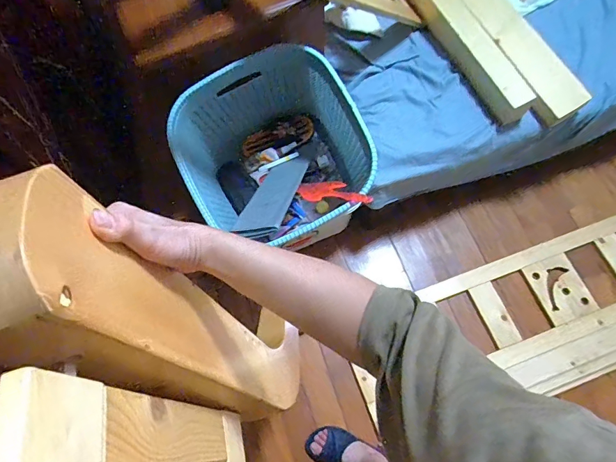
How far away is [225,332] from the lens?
47.0 cm

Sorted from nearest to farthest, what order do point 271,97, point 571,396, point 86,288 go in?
point 86,288
point 271,97
point 571,396

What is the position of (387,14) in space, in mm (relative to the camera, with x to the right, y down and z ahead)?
(239, -650, 1181)

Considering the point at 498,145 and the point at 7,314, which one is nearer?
the point at 7,314

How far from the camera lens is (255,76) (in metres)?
0.989

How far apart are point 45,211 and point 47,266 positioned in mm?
35

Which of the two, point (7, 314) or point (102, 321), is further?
point (102, 321)

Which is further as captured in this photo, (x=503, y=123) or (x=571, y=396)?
(x=571, y=396)

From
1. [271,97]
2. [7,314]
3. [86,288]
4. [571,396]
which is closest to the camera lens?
[7,314]

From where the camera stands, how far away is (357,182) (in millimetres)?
1097

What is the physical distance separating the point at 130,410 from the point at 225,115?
0.866 m

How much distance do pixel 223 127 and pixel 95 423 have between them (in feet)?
2.921

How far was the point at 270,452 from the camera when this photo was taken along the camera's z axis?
3.694 feet

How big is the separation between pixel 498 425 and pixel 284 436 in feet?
3.467

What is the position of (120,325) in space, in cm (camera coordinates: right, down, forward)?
(-12.9, 6.5, 27.1)

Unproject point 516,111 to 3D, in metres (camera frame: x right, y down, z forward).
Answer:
(0.556, -0.319, 1.051)

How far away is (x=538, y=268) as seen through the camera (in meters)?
1.291

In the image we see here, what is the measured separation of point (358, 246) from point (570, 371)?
72.6cm

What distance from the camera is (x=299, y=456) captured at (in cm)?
111.6

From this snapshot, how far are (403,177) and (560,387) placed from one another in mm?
785

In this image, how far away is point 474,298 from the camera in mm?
1264

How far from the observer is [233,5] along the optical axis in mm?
839

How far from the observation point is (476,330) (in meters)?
1.231
